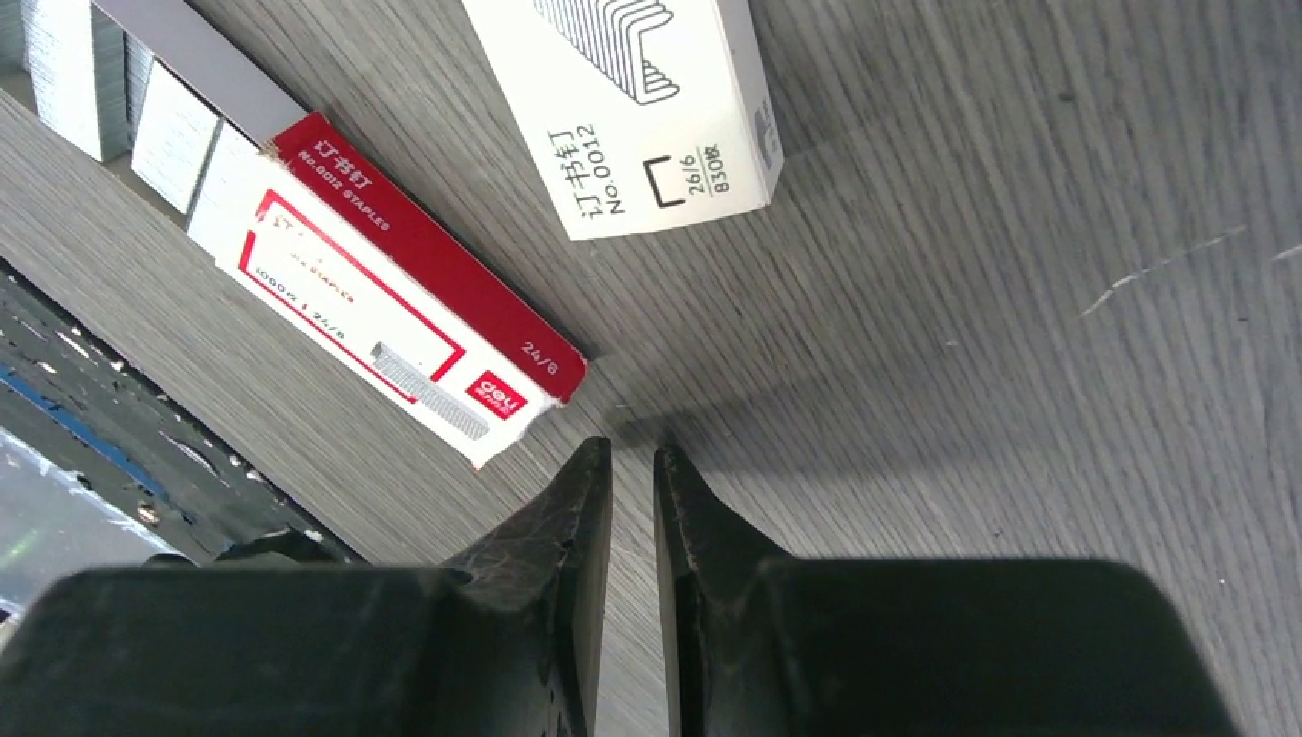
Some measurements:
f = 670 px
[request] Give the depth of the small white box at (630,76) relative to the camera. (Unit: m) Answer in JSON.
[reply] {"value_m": 0.078}
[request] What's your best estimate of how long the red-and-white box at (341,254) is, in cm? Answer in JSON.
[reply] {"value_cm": 6.7}
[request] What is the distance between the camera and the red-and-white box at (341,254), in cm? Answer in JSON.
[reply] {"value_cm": 11.6}
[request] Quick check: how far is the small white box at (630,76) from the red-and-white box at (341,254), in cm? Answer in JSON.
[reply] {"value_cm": 6.5}
